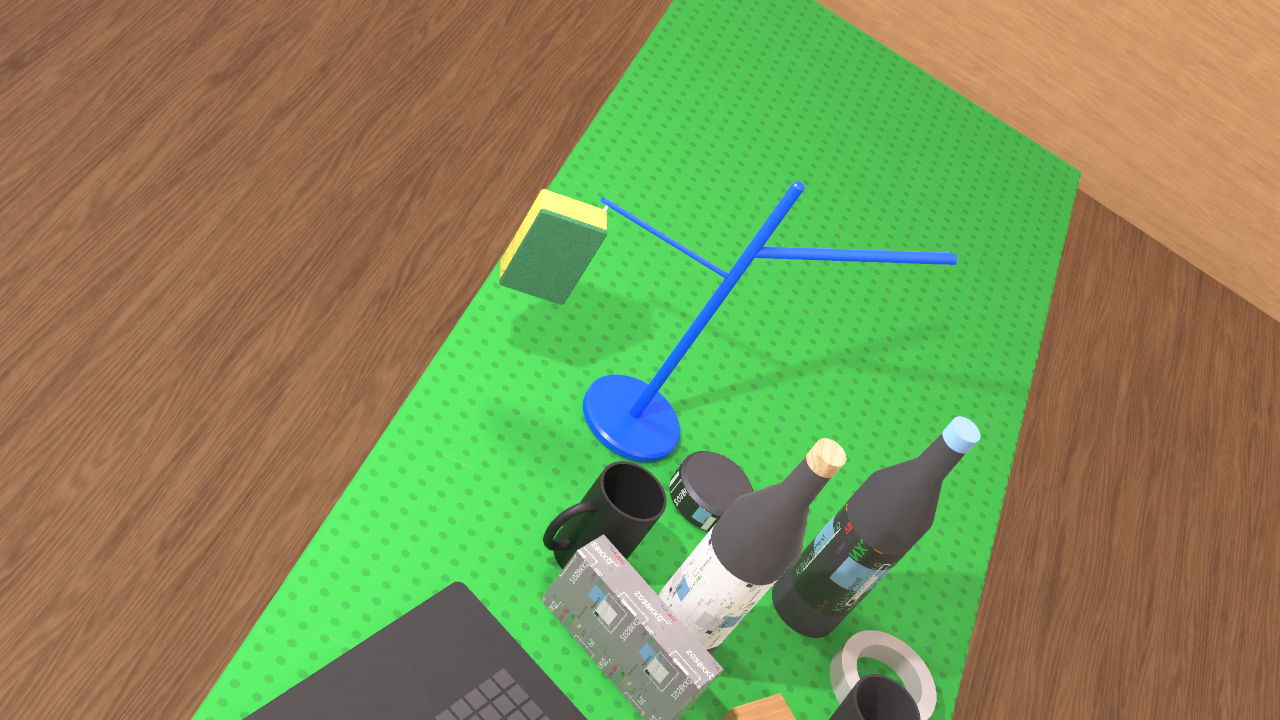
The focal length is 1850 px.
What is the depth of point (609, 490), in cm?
178.5
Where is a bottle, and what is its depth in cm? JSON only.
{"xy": [748, 549], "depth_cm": 164.2}
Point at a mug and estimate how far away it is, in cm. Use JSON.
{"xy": [604, 517], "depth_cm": 172.3}
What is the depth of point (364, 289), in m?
3.23
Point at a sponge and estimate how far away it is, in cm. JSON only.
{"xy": [553, 247], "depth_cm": 173.2}
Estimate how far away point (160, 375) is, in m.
2.90
